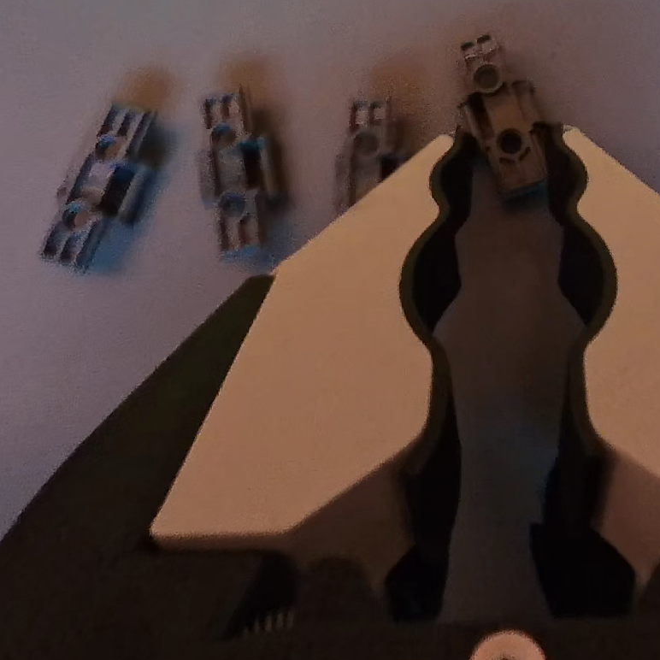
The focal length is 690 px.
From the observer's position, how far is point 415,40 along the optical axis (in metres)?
0.154

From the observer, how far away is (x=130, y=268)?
0.172 metres

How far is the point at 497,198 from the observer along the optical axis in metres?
0.146

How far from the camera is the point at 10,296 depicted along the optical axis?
0.180 meters

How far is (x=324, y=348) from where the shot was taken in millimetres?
88

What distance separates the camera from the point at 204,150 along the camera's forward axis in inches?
6.28

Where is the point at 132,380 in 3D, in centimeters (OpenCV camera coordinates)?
(-3.8, 0.7, 16.9)

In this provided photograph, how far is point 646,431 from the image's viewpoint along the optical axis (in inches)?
2.75

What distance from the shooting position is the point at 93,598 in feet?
0.236

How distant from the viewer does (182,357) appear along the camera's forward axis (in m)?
0.092

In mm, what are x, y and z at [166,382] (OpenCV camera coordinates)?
(-17, 4, 89)
